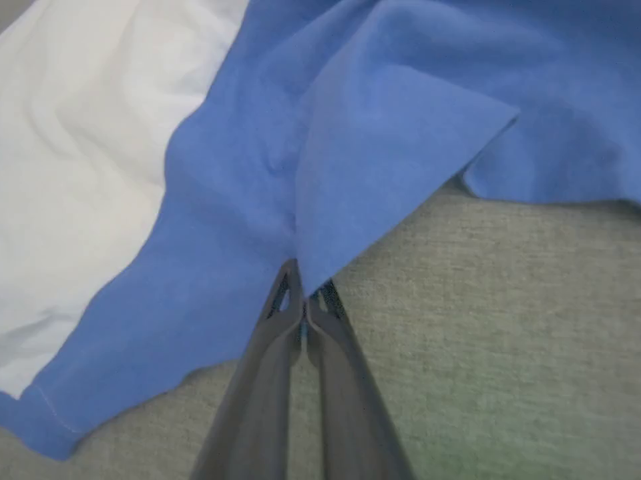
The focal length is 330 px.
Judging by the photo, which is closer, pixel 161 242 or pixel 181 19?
pixel 161 242

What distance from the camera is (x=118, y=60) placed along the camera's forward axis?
158 mm

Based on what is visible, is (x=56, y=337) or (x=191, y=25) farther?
(x=191, y=25)

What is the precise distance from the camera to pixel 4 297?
14.0 centimetres

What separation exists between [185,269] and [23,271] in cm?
8.8

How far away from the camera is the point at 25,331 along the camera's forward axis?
137 millimetres

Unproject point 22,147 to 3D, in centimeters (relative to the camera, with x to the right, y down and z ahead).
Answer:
(-16.1, -5.0, 16.1)

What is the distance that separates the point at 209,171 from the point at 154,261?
1.78 inches

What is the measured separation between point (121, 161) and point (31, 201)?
5.6cm

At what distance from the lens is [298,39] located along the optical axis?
143 mm

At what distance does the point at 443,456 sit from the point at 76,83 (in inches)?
9.00

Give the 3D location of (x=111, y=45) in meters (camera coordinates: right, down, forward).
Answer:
(-0.112, -0.106, 0.165)

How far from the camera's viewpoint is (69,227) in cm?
14.8

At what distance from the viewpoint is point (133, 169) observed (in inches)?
5.84

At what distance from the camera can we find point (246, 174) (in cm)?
13.5

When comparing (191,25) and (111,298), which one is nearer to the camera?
(111,298)

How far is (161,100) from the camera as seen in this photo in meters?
0.150

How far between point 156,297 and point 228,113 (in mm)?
86

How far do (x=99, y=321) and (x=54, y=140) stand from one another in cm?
10.2

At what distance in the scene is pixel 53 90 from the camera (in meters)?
0.163

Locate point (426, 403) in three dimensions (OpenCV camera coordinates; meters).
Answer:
(0.030, 0.046, 0.095)
